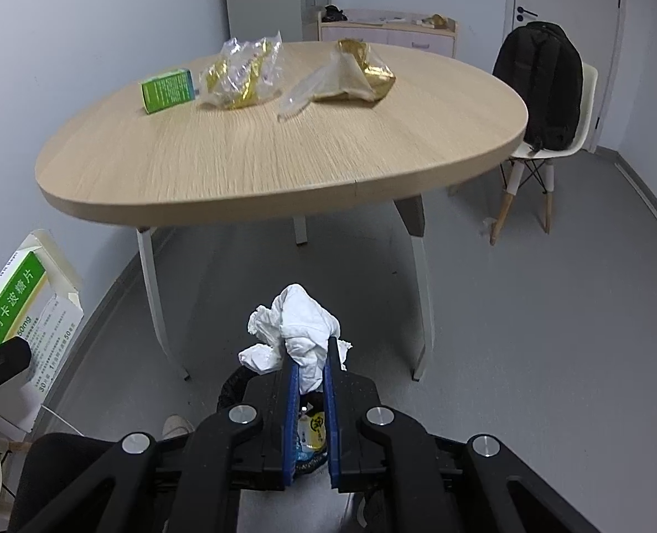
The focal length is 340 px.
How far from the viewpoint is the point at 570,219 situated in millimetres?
1423

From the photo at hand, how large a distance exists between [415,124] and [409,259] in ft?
3.123

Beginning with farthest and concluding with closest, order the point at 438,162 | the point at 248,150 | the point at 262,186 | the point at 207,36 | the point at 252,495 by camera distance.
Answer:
the point at 207,36 → the point at 252,495 → the point at 248,150 → the point at 438,162 → the point at 262,186

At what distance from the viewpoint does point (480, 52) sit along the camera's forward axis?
1.874 metres

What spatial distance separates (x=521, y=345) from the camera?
944 millimetres

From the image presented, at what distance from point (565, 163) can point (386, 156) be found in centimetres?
238.0

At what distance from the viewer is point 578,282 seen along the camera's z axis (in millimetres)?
1120

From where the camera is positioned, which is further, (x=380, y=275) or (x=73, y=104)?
(x=380, y=275)

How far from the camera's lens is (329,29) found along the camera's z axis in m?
1.608

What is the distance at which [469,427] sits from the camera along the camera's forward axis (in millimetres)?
776

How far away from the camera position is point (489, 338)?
97.4 centimetres

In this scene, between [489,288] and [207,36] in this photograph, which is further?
[207,36]

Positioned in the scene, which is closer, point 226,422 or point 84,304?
point 226,422

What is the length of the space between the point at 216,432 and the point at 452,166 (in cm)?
25.4

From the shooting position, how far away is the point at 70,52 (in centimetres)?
61.7

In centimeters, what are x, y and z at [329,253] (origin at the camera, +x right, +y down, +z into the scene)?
(0.4, -4.8, 125.9)

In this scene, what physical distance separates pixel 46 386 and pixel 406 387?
86.3 cm

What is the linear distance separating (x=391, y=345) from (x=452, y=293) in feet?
1.010

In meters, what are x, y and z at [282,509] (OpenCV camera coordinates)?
(-0.101, 0.567, 0.642)

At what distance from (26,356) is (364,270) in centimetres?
110.6

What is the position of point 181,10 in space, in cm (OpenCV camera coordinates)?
(-60.5, -108.7, 103.7)

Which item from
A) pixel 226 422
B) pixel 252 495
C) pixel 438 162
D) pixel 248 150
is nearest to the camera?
pixel 226 422

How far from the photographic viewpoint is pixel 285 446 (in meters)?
0.072
